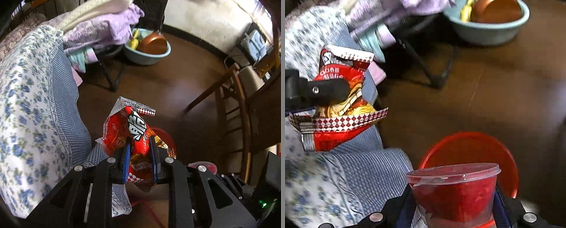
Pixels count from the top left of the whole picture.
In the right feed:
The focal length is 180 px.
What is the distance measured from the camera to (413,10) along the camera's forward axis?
0.433 metres

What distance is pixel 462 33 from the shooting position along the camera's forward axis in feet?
2.350

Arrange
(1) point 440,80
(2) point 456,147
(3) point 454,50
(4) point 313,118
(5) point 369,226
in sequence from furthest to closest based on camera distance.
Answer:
1. (3) point 454,50
2. (1) point 440,80
3. (2) point 456,147
4. (4) point 313,118
5. (5) point 369,226

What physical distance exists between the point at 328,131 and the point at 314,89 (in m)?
0.033

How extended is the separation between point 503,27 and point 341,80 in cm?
65.3

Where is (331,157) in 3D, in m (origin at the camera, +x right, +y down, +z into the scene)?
(-0.136, 0.056, 0.227)

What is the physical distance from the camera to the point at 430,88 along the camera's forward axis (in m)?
0.717

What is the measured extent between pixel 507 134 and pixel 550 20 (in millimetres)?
777

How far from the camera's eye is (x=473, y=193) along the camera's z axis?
0.085 m

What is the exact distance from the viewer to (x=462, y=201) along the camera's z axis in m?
0.085

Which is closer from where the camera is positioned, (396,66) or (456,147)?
(456,147)

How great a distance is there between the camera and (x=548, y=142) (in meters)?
0.463

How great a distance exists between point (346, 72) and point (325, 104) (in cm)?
4.1

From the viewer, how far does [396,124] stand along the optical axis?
2.244 feet

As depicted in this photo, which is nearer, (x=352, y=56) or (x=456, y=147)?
(x=352, y=56)

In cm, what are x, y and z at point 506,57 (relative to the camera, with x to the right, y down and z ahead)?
(33.0, -25.1, 68.1)

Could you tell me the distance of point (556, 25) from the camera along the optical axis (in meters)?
0.703
